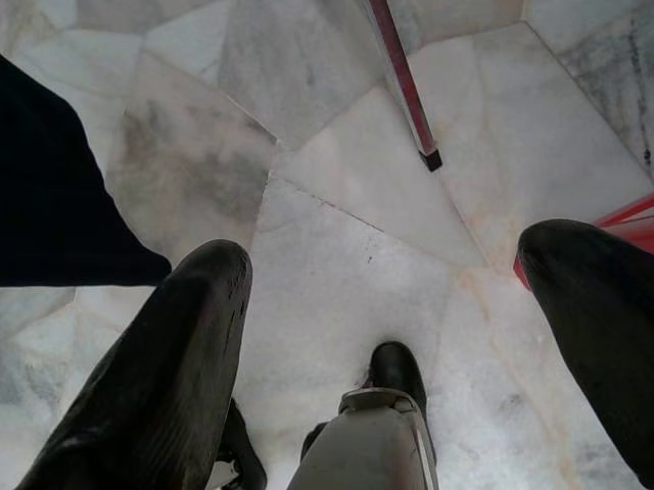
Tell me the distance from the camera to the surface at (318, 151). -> About 65.9 centimeters
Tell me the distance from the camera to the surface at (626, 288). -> About 6.7 centimeters
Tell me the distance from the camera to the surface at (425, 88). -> About 63.8 centimeters
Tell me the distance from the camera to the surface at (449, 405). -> About 58.7 centimeters
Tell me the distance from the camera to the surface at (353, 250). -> About 63.3 centimeters
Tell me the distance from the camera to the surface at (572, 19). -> About 61.1 centimeters
